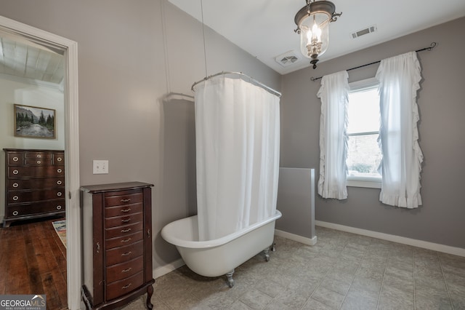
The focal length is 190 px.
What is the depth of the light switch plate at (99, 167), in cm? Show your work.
Endpoints: (92, 167), (108, 167)
True size ~ 13.0 cm
Size in the image = 108 - 92 = 16 px
Depth = focal length * true size / size in the image = 190 * 13.0 / 16 = 154.4 cm
